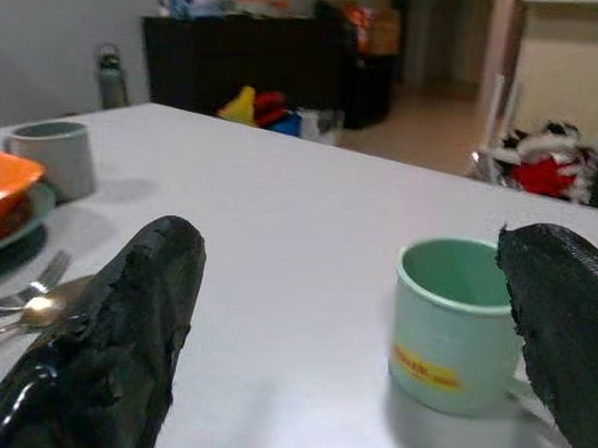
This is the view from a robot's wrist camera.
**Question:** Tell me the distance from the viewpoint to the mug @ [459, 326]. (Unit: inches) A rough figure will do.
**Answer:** Roughly 9in from the viewpoint.

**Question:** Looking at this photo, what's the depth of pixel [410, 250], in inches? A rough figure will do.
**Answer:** The depth is 11in.

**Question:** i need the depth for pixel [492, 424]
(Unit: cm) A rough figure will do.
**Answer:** It's roughly 26cm from the lens.

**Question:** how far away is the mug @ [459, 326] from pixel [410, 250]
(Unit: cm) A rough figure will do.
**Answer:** approx 6cm

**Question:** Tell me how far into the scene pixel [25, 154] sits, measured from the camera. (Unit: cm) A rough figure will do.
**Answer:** Close to 50cm.

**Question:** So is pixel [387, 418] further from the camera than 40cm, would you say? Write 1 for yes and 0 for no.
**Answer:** 0

